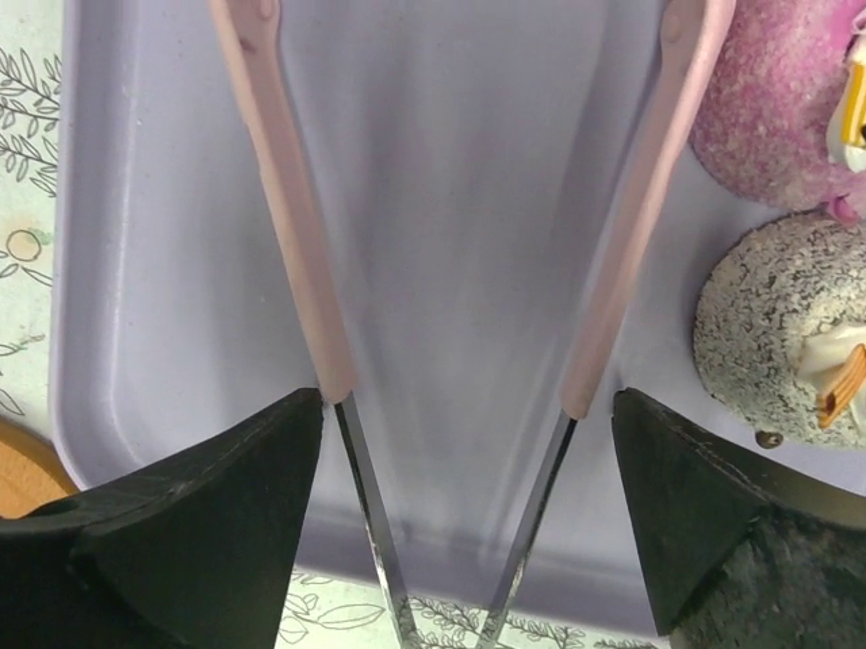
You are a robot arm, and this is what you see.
**Question:** To slide the white speckled cupcake at (x=831, y=331) to the nearest side edge of the photo, which way should it move, right or left?
[A] left
[B] right
**Answer:** [B]

**Question:** Which side edge of the image is the white speckled cupcake at (x=831, y=331) close to, left or right?
[A] left
[B] right
**Answer:** [B]

**Question:** With 12 o'clock as straight ahead, which is closer to the direction of the pink cupcake at (x=811, y=108) for a viewer in front of the camera looking back at it: 9 o'clock or 3 o'clock?
[A] 3 o'clock
[B] 9 o'clock
**Answer:** [B]

**Question:** If a pan meant to centre the pink cupcake at (x=811, y=108) went the right way but far too far, which edge of the view would the pink cupcake at (x=811, y=108) drift toward, left or right?
[A] left
[B] right
**Answer:** [A]

